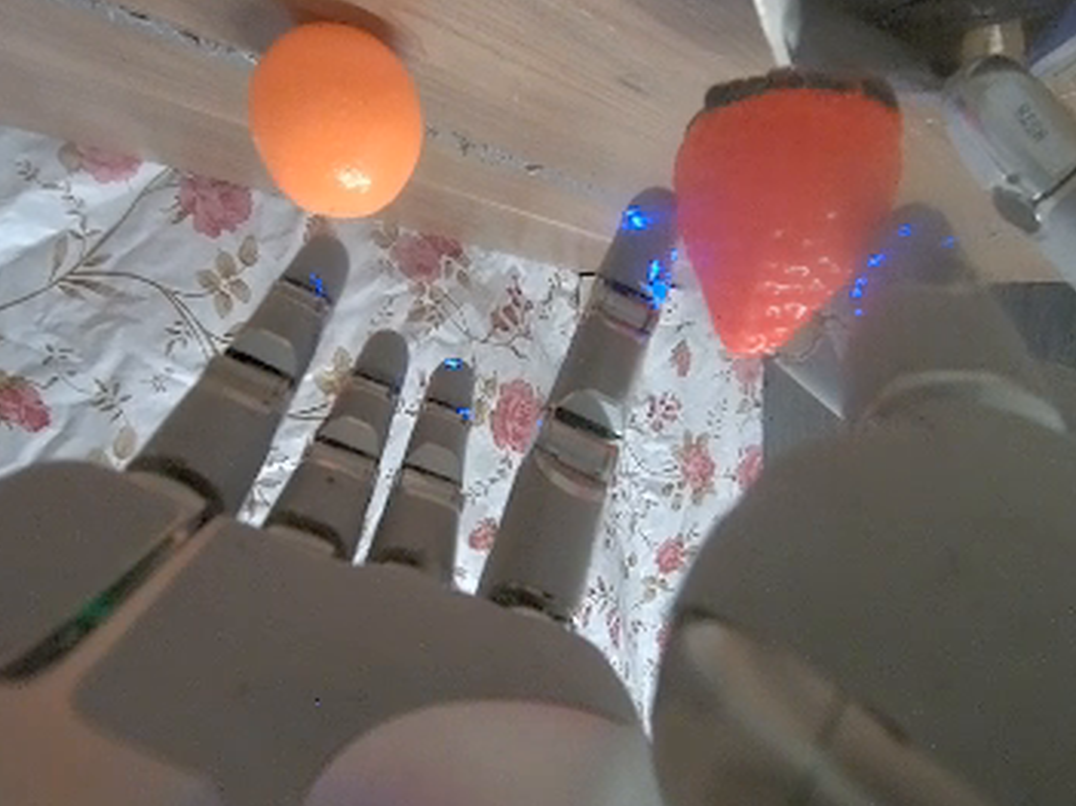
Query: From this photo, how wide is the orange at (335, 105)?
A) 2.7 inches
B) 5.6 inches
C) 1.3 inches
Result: A
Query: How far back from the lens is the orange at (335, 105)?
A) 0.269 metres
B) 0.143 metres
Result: A
